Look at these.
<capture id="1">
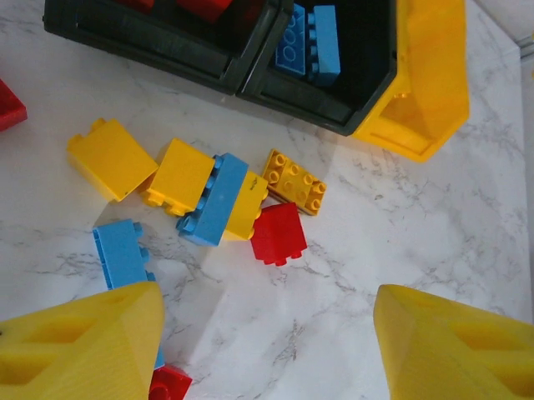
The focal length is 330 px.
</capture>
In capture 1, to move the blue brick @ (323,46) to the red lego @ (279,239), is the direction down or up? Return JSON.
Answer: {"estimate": "down"}
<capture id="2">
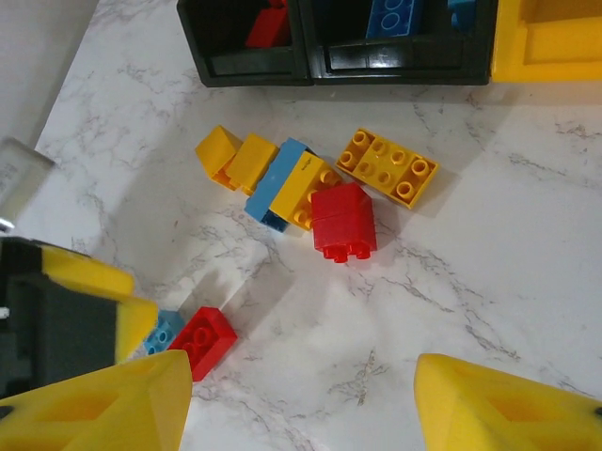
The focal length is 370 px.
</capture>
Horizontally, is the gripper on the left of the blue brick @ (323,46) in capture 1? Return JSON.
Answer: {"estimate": true}
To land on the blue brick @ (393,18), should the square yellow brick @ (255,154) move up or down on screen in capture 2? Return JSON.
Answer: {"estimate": "up"}
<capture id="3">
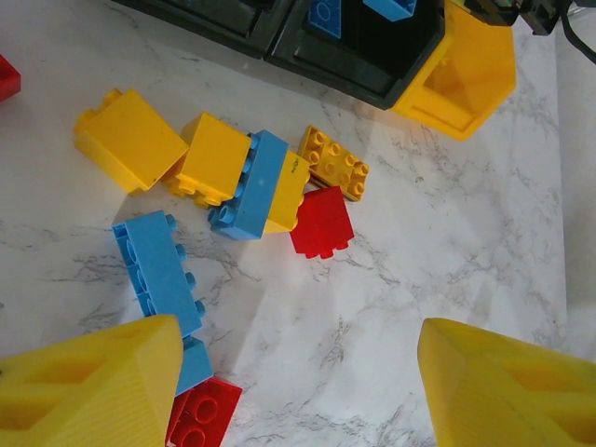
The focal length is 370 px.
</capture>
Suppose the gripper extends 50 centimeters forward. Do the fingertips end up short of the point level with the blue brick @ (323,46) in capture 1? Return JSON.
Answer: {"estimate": false}
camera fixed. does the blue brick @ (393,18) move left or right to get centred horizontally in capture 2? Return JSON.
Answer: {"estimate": "left"}
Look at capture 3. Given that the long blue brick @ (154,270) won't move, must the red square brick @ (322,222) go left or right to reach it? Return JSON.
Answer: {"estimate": "left"}
